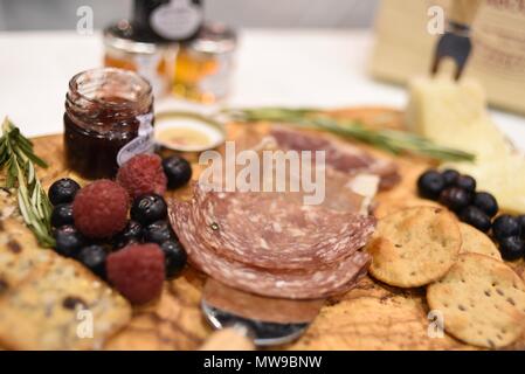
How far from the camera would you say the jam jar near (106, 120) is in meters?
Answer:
About 0.44 m
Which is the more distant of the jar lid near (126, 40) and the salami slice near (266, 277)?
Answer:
The jar lid
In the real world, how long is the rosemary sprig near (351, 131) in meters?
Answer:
About 0.15 m
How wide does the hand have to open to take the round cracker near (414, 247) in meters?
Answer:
About 0.05 m
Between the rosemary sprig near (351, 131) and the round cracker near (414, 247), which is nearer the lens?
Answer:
The round cracker
